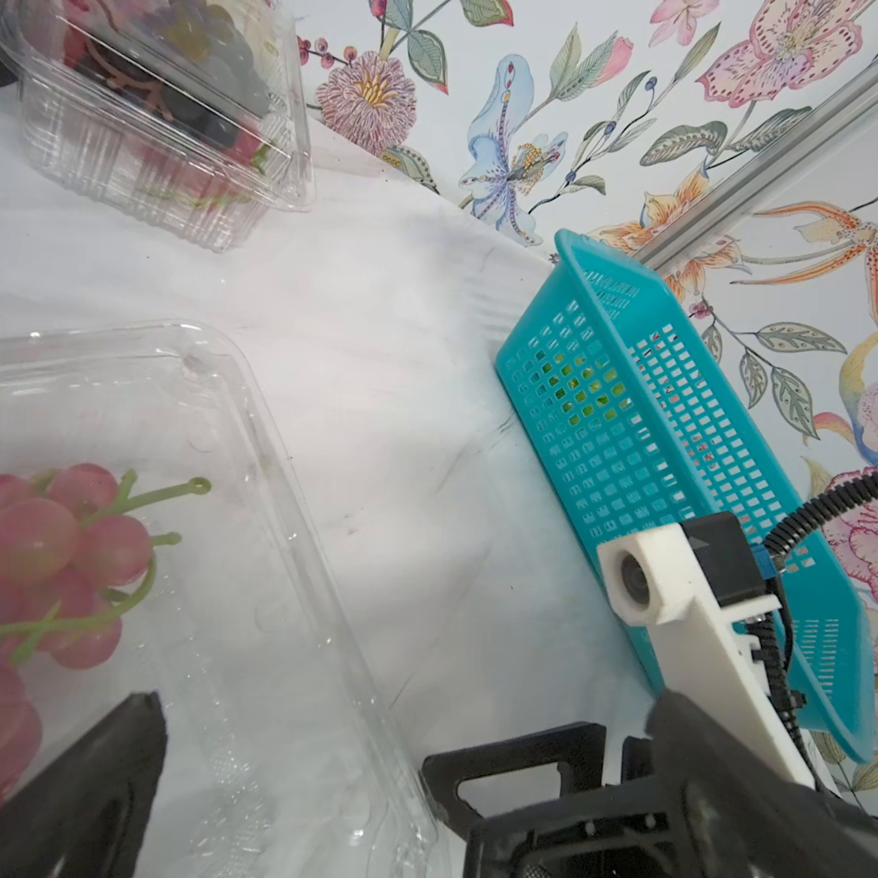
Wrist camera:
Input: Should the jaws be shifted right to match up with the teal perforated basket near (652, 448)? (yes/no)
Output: Yes.
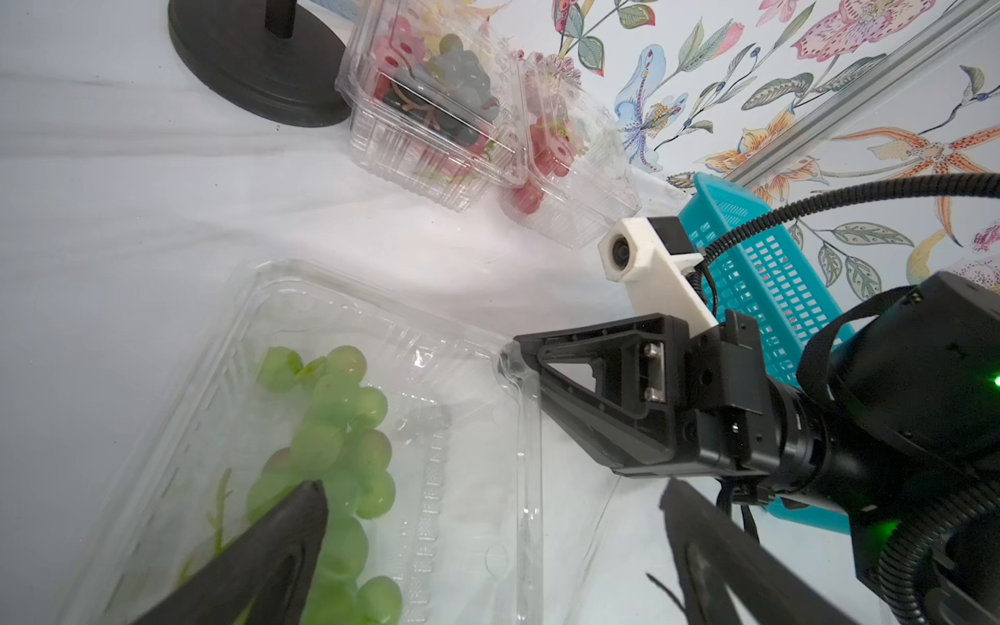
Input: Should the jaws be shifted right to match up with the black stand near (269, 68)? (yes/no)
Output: No.
